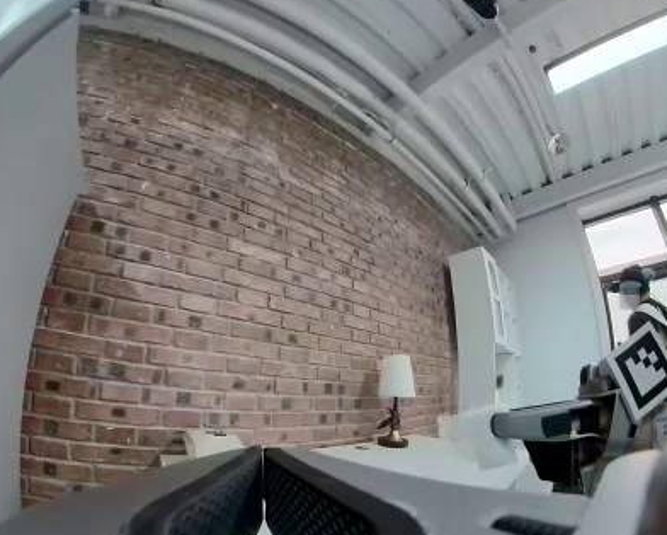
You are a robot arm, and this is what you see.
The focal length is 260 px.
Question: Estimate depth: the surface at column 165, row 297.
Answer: Approx. 630 mm.

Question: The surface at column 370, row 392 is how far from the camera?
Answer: Approx. 1078 mm.

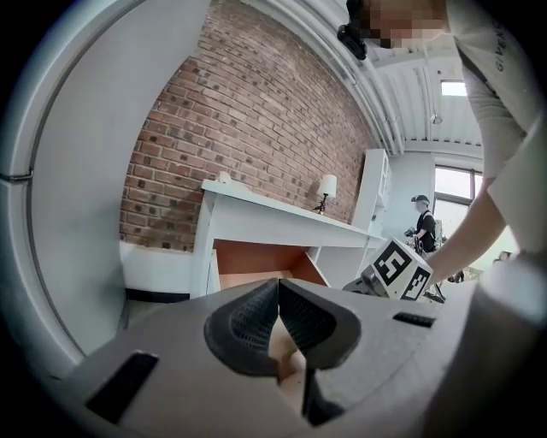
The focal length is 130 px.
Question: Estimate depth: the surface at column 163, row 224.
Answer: Approx. 550 mm.

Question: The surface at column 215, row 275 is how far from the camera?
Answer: Approx. 200 mm.

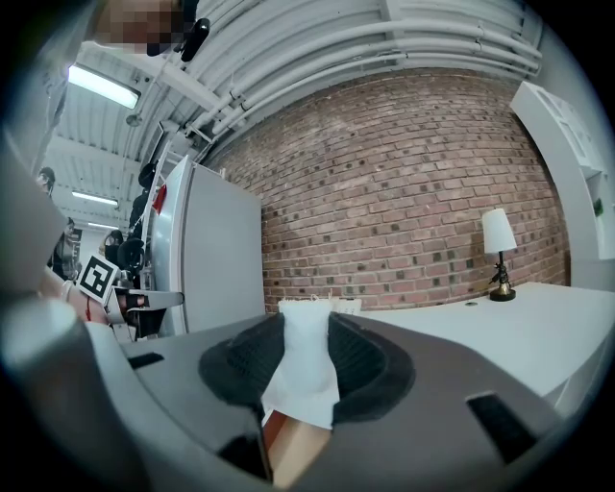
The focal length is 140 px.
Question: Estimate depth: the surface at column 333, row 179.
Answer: Approx. 813 mm.

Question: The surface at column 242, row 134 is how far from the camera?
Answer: Approx. 1329 mm.

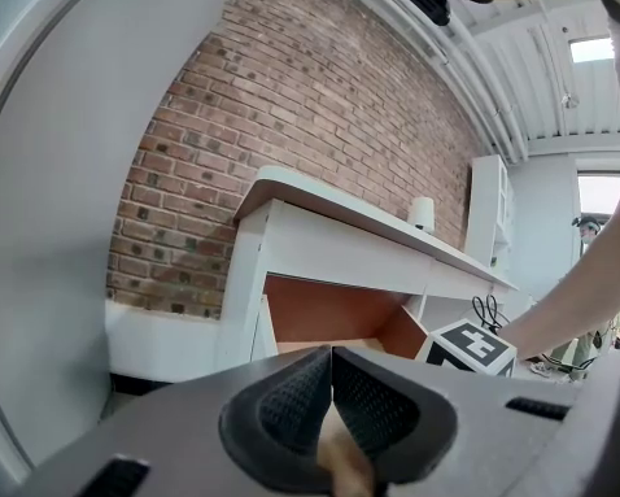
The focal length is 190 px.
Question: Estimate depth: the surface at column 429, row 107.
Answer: Approx. 1144 mm.

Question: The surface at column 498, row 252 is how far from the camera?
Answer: Approx. 1555 mm.

